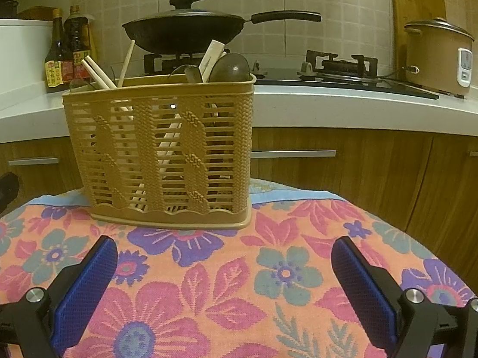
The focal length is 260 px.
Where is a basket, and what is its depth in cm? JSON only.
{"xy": [158, 151], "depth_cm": 23.0}
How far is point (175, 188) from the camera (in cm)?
24.8
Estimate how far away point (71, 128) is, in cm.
23.1
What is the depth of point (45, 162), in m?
0.410
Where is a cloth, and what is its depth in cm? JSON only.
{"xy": [227, 318], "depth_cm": 17.0}
